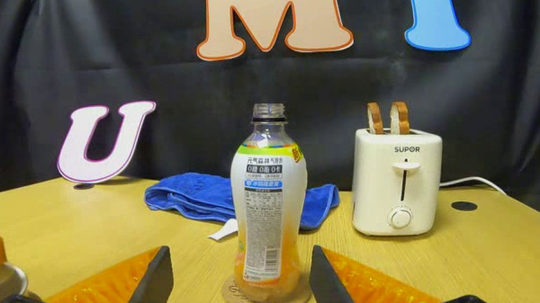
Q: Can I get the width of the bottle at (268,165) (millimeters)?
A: Just about 58 mm.
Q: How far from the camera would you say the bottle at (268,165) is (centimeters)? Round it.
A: I'd say 22 cm.
